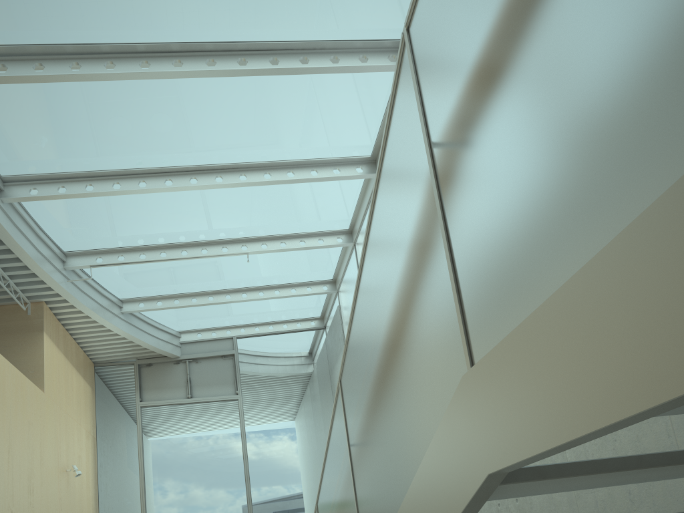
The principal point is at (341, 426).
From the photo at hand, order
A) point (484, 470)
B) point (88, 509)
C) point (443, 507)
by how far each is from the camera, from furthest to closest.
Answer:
point (88, 509) > point (443, 507) > point (484, 470)

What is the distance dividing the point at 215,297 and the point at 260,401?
238cm

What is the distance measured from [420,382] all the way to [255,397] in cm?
1018

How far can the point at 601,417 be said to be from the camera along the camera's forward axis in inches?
33.5

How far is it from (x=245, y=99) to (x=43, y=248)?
3.51 metres

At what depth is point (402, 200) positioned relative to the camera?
1.72 metres

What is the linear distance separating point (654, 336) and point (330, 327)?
1092 cm

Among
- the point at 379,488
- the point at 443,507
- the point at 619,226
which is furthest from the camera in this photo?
the point at 379,488

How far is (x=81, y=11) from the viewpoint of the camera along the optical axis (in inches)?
187

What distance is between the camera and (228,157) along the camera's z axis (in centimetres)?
683

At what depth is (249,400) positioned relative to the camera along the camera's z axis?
38.1 feet

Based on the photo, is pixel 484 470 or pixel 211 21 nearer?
pixel 484 470

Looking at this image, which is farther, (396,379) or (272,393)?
(272,393)

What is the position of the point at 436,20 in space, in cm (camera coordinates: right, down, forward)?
(23, -97, 136)

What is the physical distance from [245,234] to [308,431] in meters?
4.39

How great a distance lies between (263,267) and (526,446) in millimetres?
9173

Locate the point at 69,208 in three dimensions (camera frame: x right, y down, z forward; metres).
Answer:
(-3.46, -2.76, 7.20)

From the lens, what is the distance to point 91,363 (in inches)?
436

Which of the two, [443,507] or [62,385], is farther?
[62,385]

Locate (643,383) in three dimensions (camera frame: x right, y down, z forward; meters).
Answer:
(0.40, -0.06, 0.76)

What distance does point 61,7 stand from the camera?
4.67 m

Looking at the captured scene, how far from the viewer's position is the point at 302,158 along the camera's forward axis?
7112 millimetres

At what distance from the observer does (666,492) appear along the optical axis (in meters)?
2.85
